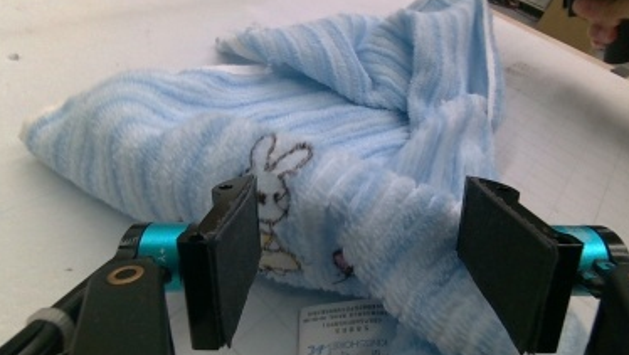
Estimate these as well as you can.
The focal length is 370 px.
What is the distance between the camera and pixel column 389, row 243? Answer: 10.9 centimeters
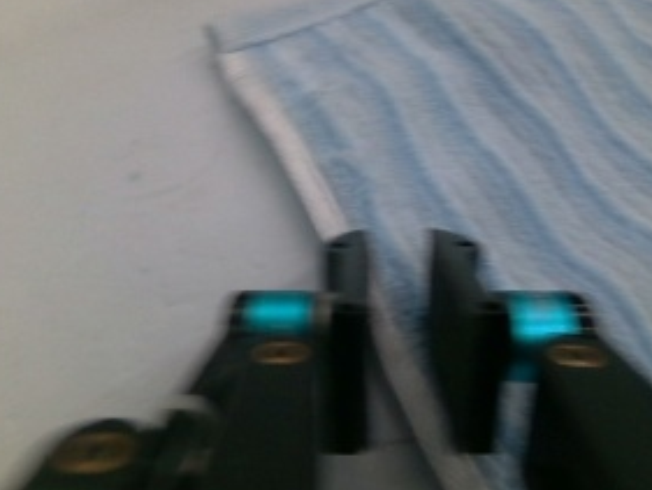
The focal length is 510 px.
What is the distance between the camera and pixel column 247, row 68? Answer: 16.0 centimeters
